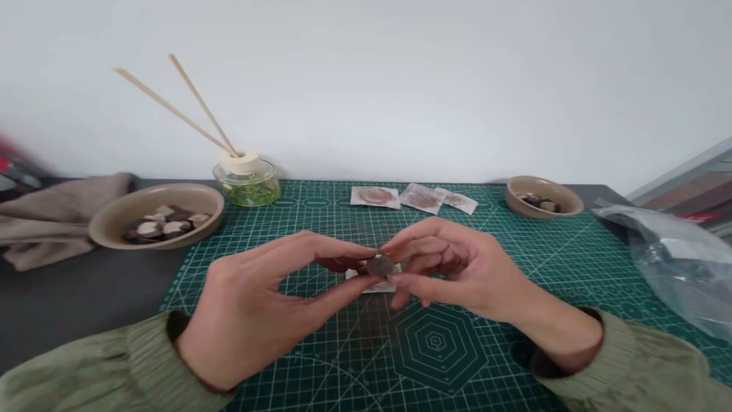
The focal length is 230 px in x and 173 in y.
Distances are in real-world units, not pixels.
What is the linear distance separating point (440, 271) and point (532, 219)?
24.6cm

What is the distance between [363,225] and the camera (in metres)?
0.31

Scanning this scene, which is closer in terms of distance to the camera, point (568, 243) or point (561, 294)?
point (561, 294)

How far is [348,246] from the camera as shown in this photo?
0.15m

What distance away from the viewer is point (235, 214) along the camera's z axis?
0.991 ft

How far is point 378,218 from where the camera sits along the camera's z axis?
32.2 centimetres

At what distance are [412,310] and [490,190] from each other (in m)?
0.31

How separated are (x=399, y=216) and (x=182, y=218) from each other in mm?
267

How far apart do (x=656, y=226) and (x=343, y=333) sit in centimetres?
47.4

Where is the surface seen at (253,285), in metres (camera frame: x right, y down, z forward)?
(-0.059, 0.056, 0.118)

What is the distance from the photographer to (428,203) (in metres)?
0.36

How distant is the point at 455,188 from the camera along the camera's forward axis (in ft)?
1.33

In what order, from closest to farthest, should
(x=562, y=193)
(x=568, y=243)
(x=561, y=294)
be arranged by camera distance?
(x=561, y=294) → (x=568, y=243) → (x=562, y=193)

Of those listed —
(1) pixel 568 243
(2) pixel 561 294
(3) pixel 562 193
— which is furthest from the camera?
(3) pixel 562 193

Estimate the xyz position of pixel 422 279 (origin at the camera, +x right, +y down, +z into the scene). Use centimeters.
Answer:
(4.1, 7.1, 15.8)

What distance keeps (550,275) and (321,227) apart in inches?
11.84

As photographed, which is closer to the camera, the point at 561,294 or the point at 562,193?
the point at 561,294

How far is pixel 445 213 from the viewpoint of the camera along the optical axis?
1.134 ft

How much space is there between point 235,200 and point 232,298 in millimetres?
233

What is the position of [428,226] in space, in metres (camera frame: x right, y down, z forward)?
(0.049, 0.021, 0.175)

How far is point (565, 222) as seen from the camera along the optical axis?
0.36 metres

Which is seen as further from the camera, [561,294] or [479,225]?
[479,225]

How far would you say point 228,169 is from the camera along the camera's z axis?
285 millimetres
